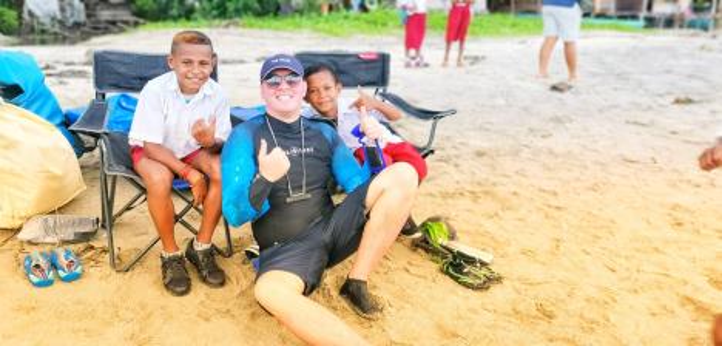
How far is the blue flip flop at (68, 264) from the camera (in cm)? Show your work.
Opposite edges: (66, 247), (66, 282)
True span: about 16.6 cm
Span in the image = 282 - 247 = 35 px
Focal length: about 650 px
Depth = focal length * true span / span in the image = 650 * 16.6 / 35 = 308.3 cm
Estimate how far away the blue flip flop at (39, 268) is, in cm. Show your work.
Opposite edges: (38, 250), (38, 287)
True span: about 17.3 cm
Span in the image = 287 - 250 = 37 px
Depth = focal length * true span / span in the image = 650 * 17.3 / 37 = 303.9 cm
